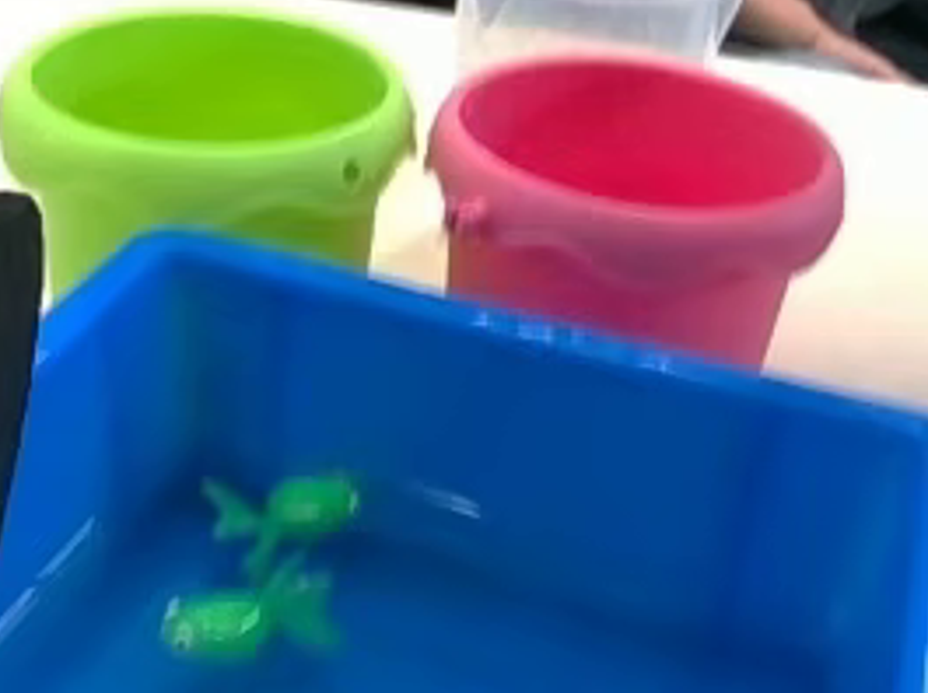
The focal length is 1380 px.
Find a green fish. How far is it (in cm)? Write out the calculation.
Location: (309, 509)
Endpoints: (214, 529), (346, 521)
Size in the image = √((346 - 214)² + (529 - 521)²) = 132 px
Actual size ≈ 3.4 cm
Depth = focal length × actual size / size in the image = 1380 × 3.4 / 132 = 35.5 cm
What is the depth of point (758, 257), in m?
0.35
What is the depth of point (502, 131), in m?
0.41
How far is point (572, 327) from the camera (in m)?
0.33
